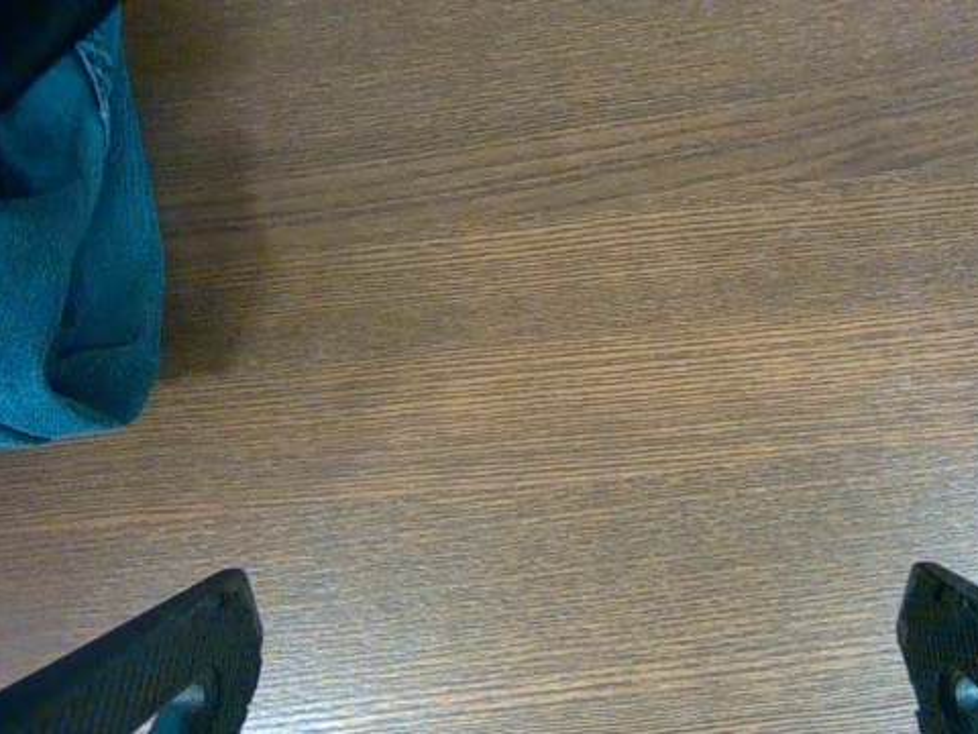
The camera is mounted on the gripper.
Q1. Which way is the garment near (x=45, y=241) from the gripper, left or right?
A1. left

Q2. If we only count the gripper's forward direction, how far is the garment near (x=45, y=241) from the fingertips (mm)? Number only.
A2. 126

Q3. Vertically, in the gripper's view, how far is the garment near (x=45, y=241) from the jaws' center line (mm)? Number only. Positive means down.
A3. -19

